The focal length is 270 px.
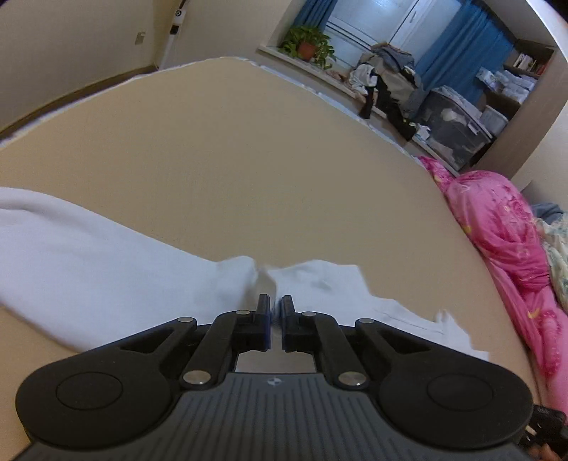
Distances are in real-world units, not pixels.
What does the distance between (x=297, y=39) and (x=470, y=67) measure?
6.045ft

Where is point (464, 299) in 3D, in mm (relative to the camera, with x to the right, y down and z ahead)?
(474, 158, 549)

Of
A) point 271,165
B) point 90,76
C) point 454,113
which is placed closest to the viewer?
point 271,165

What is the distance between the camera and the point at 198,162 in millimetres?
393

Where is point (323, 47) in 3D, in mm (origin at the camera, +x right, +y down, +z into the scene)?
(379, -1579, 1806)

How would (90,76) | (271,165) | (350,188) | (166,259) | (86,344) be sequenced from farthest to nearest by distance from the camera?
(90,76) → (350,188) → (271,165) → (166,259) → (86,344)

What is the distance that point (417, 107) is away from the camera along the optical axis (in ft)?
6.551

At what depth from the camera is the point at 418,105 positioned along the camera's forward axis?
198.7 cm

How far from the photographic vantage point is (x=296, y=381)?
0.202 feet

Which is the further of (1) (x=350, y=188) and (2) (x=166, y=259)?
(1) (x=350, y=188)

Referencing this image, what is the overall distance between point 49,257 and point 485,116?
3149mm

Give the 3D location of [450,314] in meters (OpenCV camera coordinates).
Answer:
(0.363, 0.162, 0.464)

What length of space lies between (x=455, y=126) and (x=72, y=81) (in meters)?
2.759

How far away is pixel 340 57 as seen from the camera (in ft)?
6.661

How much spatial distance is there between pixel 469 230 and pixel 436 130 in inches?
51.20

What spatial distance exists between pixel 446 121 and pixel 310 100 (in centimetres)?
144.0

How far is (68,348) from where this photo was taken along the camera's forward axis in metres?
0.153

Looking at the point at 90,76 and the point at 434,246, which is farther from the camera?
the point at 90,76

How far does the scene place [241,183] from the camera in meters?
0.410

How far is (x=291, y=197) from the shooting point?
1.465ft

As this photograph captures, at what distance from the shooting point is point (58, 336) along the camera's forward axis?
0.491 ft

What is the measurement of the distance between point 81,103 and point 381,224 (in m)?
0.668

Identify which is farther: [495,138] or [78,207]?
[495,138]
